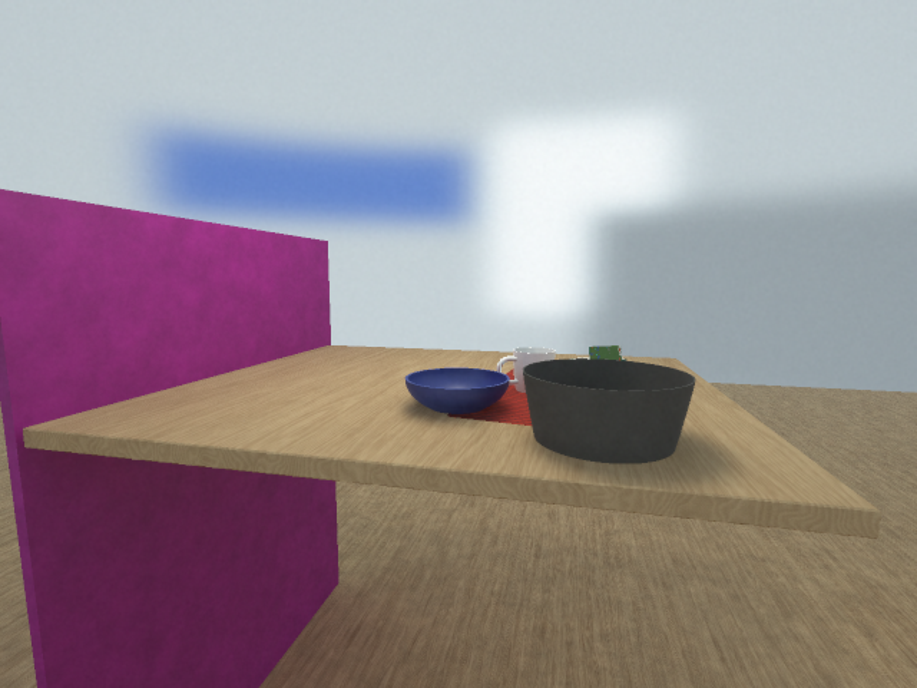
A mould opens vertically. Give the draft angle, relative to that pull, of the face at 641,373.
about 9 deg
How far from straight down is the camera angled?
about 82 deg
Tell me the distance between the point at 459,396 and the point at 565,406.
about 20.2 centimetres
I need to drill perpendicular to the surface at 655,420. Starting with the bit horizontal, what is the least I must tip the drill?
about 11 deg
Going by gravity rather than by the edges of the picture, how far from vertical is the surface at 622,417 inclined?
about 11 deg
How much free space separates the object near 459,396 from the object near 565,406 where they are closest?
about 6.5 centimetres
